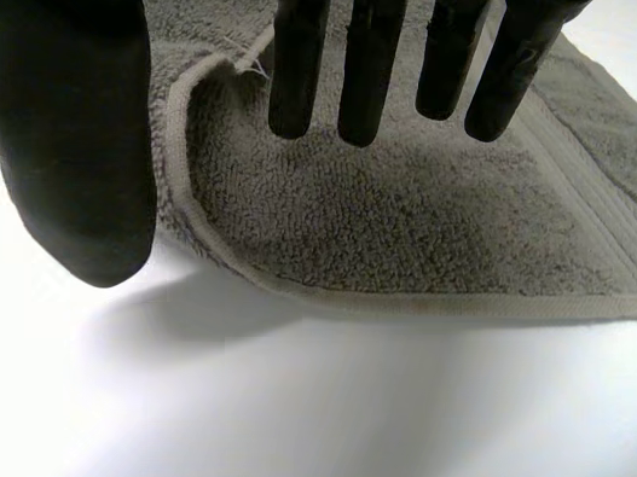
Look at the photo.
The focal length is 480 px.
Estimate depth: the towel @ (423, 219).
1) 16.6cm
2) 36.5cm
1)

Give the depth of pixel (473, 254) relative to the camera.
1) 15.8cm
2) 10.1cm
1)

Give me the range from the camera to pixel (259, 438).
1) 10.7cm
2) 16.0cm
1)

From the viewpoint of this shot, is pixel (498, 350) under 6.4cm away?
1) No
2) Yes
1)

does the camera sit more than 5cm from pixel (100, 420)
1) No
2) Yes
2)

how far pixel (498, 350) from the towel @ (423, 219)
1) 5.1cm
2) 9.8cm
1)

